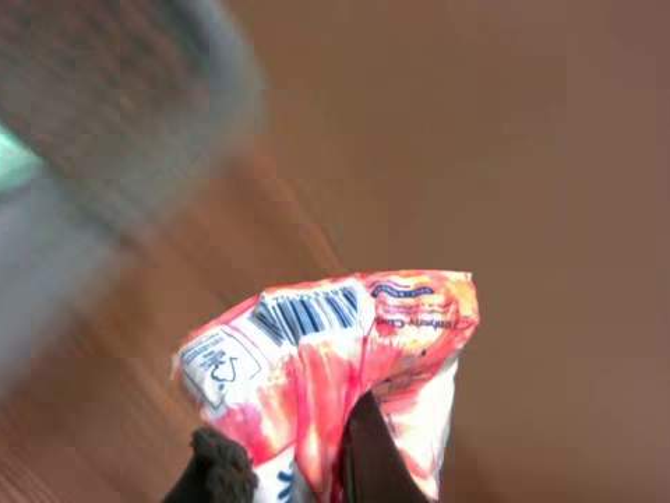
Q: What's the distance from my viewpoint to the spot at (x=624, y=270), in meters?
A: ~0.565 meters
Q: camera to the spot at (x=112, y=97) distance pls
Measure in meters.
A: ~0.339 meters
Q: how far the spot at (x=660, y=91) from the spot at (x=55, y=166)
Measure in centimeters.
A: ~58.3 centimeters
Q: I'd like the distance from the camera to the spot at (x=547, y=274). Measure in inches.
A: ~24.1 inches
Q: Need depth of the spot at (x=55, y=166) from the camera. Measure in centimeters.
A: ~40.3 centimeters
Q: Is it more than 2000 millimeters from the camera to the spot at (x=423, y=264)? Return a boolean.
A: False
